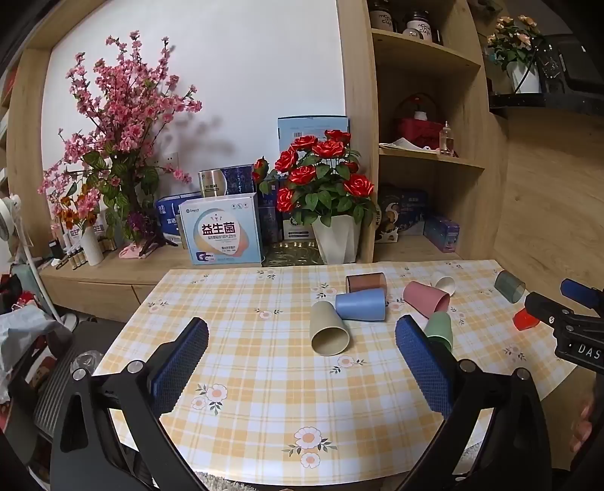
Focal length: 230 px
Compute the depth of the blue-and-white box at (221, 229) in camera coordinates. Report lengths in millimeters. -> The camera sees the blue-and-white box at (221, 229) at a depth of 769 millimeters.
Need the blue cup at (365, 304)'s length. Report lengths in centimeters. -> The span of the blue cup at (365, 304) along its longest direction is 10.6 centimeters.
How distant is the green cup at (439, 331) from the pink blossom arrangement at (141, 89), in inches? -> The pink blossom arrangement at (141, 89) and the green cup at (439, 331) sit about 53.1 inches from each other.
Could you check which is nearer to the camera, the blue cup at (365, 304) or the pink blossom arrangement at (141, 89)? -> In this photo, of the blue cup at (365, 304) and the pink blossom arrangement at (141, 89), the one closer to the camera is the blue cup.
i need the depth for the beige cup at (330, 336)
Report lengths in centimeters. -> In camera coordinates, the beige cup at (330, 336) has a depth of 43.9 centimeters.
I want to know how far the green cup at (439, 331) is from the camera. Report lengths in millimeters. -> Relative to the camera, the green cup at (439, 331) sits at a depth of 349 millimeters.
